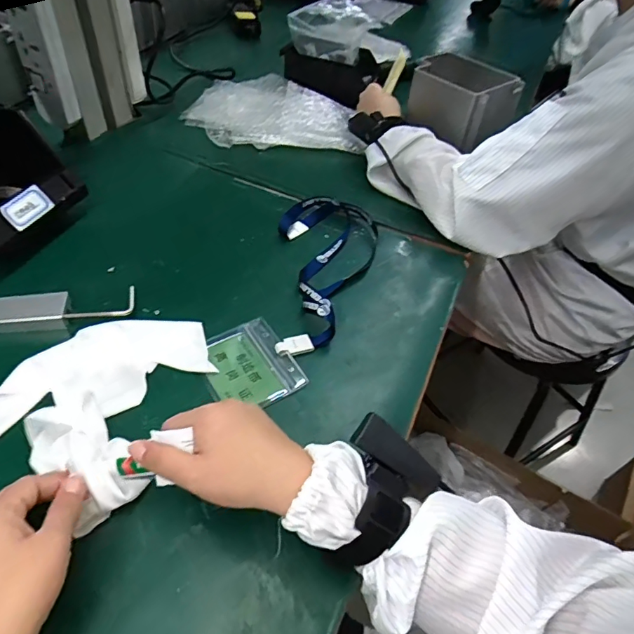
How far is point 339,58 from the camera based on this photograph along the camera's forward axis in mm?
817

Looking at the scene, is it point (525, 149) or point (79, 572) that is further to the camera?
point (525, 149)

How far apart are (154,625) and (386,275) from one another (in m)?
0.412

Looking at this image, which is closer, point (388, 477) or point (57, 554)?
point (57, 554)

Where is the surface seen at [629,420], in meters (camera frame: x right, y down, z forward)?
(0.808, 0.268, 1.233)

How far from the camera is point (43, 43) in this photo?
0.584m

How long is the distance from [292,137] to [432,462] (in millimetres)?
664

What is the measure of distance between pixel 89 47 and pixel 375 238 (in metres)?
0.465

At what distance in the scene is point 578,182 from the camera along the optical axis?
57.2 cm

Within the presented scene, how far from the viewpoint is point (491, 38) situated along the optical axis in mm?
1297

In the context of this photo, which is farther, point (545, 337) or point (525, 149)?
point (545, 337)

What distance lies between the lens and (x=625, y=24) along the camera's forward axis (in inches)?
21.92

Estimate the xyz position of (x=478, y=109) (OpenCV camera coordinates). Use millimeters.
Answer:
(237, -304, 698)

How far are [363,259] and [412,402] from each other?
208mm

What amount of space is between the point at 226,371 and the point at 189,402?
0.149ft

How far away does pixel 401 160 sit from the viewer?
25.98 inches

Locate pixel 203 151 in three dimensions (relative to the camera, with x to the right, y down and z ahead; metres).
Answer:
(-0.173, -0.252, 0.724)

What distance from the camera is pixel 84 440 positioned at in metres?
0.372

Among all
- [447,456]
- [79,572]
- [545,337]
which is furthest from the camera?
[447,456]

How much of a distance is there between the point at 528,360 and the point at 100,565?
742 mm

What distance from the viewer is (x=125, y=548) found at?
35.5 centimetres

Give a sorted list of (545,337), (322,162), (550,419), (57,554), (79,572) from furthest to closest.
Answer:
(550,419) > (545,337) > (322,162) > (79,572) > (57,554)

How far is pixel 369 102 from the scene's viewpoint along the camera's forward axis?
30.41 inches
